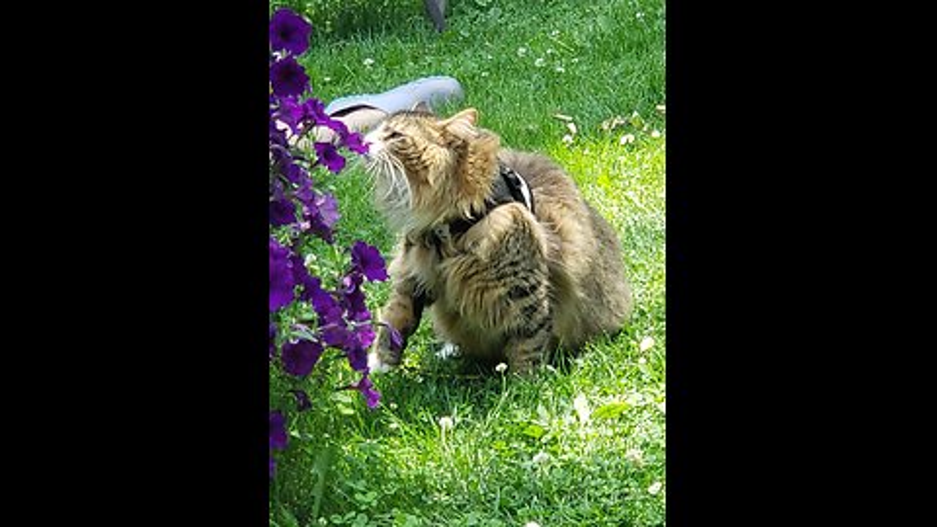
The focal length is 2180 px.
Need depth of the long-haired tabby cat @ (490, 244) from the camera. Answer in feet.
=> Seen from the camera, the long-haired tabby cat @ (490, 244) lies at a depth of 9.8 feet.
